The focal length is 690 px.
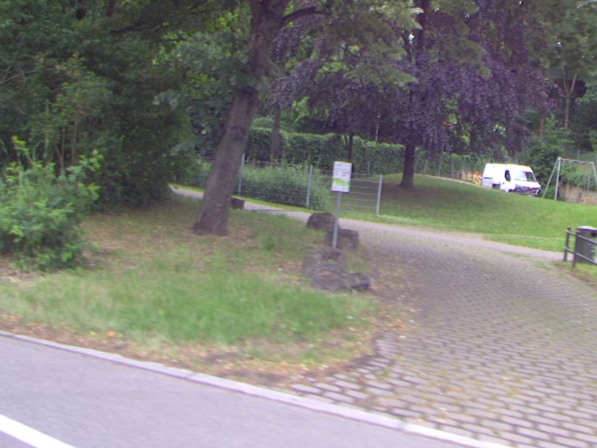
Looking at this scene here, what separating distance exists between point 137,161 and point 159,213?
1.04 m

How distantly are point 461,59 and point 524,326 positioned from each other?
23.6 ft

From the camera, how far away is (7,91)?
1204 cm

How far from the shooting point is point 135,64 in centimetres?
1308

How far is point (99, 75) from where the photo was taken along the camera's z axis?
538 inches

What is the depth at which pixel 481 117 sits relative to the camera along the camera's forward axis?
81.2 ft

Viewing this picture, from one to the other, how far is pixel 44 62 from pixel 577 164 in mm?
50278

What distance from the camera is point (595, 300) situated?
10.5m

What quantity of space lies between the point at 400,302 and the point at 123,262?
132 inches

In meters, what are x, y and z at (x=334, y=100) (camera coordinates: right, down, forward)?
(1.42, -4.66, 26.71)

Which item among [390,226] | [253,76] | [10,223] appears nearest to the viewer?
[10,223]

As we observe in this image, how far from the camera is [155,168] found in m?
13.7

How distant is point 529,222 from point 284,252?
16.2m

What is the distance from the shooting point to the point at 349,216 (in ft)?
71.2

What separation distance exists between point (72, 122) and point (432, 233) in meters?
11.2

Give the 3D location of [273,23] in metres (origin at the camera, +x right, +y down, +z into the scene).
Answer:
(-0.40, -3.24, 11.48)

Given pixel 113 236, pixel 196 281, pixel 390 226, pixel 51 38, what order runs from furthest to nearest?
pixel 390 226, pixel 51 38, pixel 113 236, pixel 196 281

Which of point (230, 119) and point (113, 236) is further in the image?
point (230, 119)

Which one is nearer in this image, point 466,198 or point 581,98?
point 466,198

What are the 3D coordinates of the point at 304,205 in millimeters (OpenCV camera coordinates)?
(224, -582, 22882)

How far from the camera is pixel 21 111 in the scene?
40.7 feet

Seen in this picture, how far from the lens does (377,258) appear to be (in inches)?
487

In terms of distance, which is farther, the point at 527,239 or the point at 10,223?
the point at 527,239
